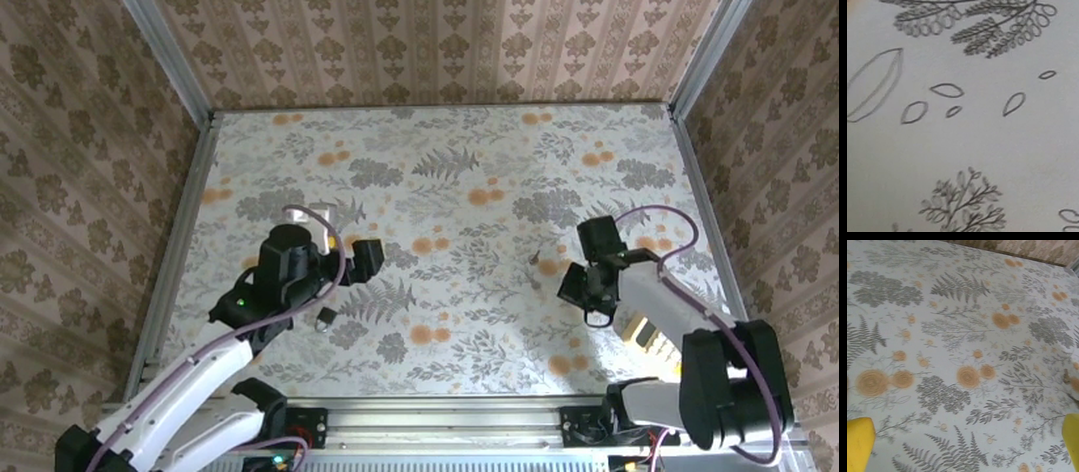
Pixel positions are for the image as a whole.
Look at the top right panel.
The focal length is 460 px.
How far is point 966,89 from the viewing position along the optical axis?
0.10 m

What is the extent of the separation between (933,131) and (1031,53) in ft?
0.09

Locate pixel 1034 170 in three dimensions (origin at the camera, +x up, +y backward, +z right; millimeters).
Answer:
(-12, -99, 15)

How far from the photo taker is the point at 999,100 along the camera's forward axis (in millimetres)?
97

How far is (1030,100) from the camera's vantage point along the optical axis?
0.316ft

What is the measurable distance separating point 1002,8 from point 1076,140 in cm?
3.1

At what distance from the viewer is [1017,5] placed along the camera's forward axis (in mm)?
94

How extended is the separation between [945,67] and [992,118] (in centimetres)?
1.5

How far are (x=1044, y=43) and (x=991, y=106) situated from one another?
17 mm

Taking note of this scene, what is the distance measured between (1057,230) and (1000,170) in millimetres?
18

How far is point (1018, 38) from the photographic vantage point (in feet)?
0.31

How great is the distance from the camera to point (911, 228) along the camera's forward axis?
0.344ft

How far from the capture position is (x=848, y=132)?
0.338 feet

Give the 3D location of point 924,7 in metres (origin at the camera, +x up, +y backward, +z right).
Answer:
(0.022, -0.096, -0.008)

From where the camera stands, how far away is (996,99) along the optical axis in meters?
0.10

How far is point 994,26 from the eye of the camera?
95 mm

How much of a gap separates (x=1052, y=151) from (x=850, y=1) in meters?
0.05

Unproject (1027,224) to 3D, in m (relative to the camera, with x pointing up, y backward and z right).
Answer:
(-0.024, -0.101, 0.014)
